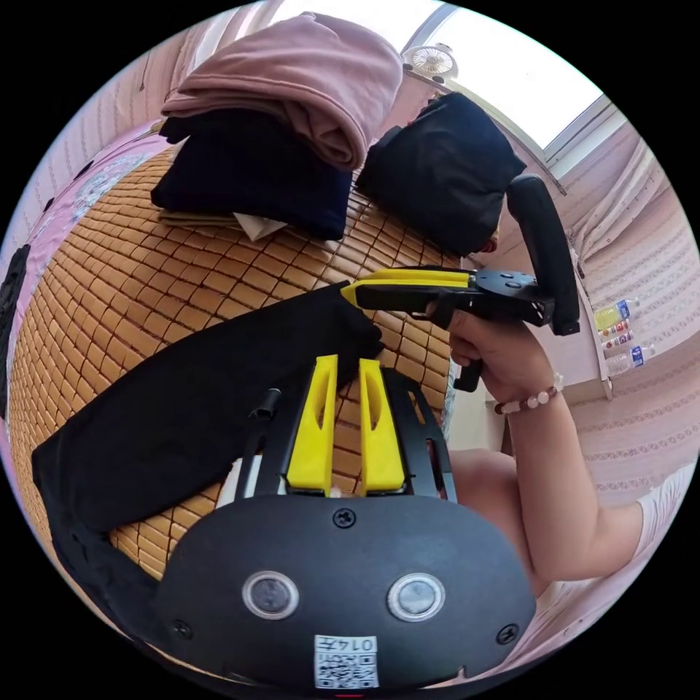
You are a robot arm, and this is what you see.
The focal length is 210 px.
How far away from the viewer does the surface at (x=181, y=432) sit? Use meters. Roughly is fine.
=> 0.17 meters
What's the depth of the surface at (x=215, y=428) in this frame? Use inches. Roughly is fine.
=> 7 inches
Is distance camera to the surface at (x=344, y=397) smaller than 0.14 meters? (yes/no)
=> no
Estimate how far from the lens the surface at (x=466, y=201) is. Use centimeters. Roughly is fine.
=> 29 centimeters
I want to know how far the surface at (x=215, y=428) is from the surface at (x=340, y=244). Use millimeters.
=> 318 millimeters
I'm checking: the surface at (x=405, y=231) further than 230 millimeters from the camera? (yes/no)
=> yes
